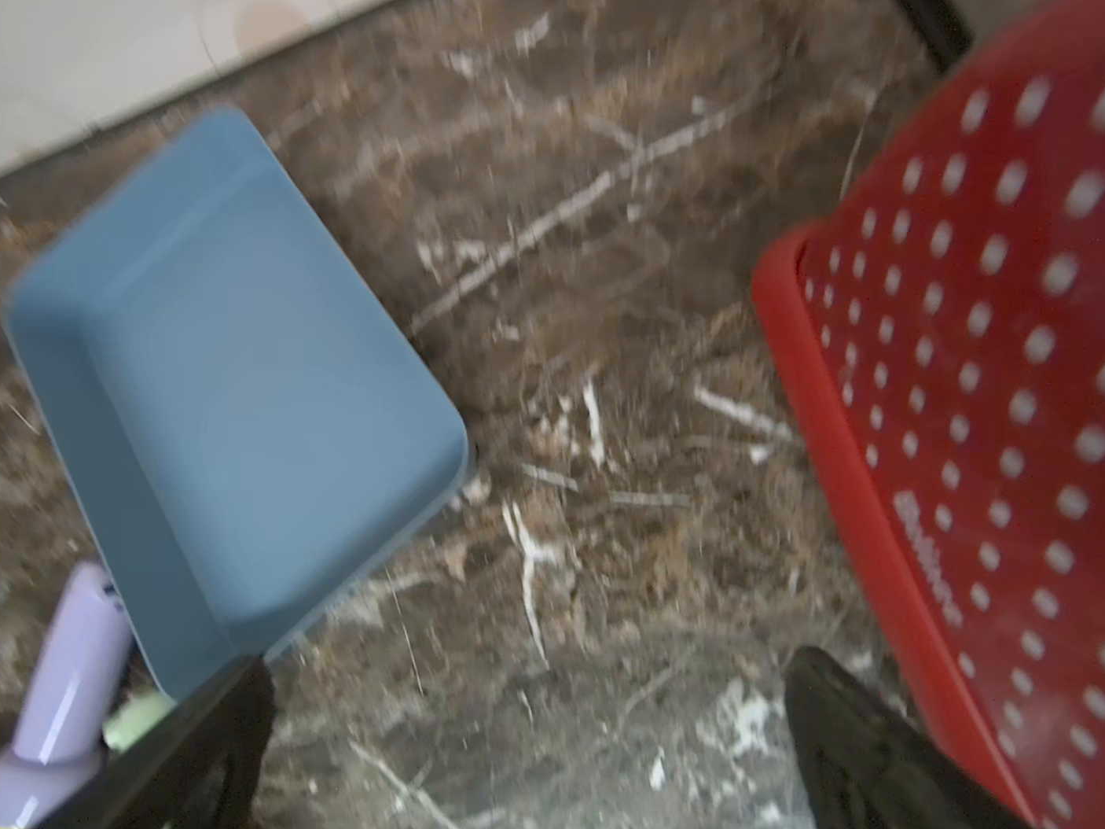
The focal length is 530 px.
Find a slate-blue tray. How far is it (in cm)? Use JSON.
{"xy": [255, 424], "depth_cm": 31.2}
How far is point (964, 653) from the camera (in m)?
0.184
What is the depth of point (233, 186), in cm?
35.3
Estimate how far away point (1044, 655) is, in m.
0.154
